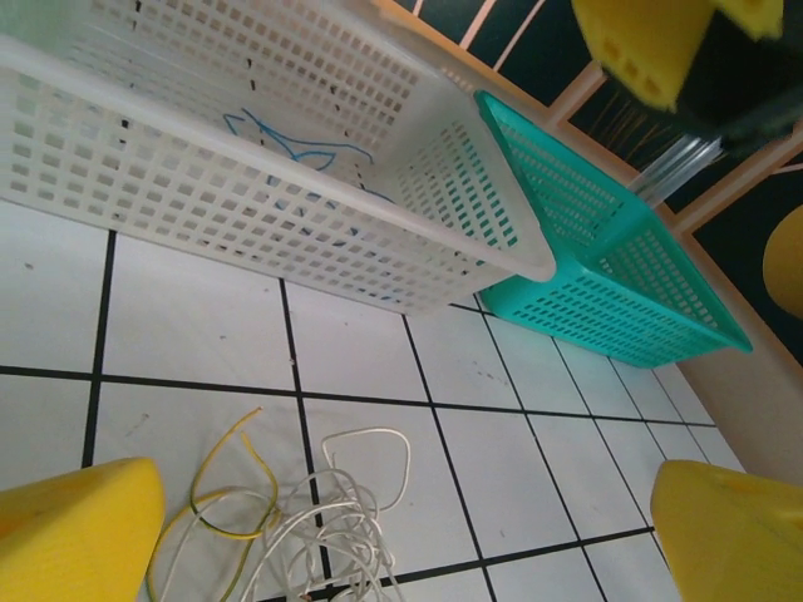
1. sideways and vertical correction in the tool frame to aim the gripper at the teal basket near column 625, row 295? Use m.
Go 0.189 m to the right and 0.108 m down.
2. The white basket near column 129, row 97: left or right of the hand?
Left, as far as I can tell.
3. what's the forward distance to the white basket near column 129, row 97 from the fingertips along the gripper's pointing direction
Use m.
Around 0.124 m to go.
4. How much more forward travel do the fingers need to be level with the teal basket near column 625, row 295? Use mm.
312 mm from the fingertips.
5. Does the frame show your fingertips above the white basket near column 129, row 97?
No.
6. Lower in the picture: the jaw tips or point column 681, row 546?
In the picture, point column 681, row 546 appears lower than the jaw tips.
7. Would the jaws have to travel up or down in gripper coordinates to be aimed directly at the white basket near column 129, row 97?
Shift up.
